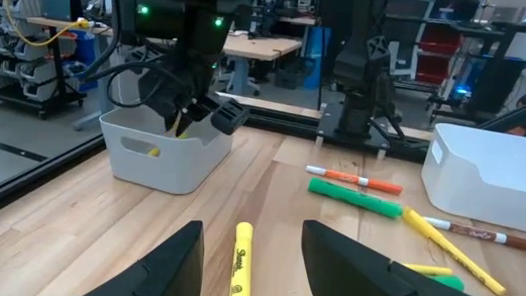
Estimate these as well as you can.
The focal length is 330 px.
The forward offset of the yellow marker at (x=412, y=217) from the gripper's fingertips along the gripper's pointing direction is 268 millimetres.
The forward offset of the brown marker at (x=513, y=241) from the gripper's fingertips along the gripper's pointing direction is 237 millimetres.
Relative to the end effector, the brown marker at (x=513, y=241) falls on the right.
The lateral move that lines the hand up with the yellow marker at (x=412, y=217) is 220 millimetres to the right.
